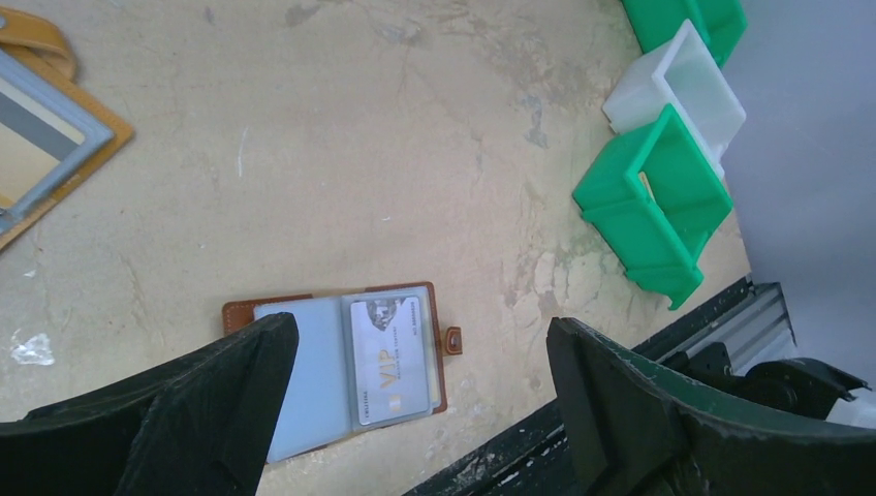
required lateral move for the silvery-grey credit card = Left.
the silvery-grey credit card axial distance ahead of gripper = 9.4 centimetres.
the green bin seen at 636,181 left/right of gripper = Right.
TCP to the green bin seen at 636,181 along tool axis = 23.4 centimetres.
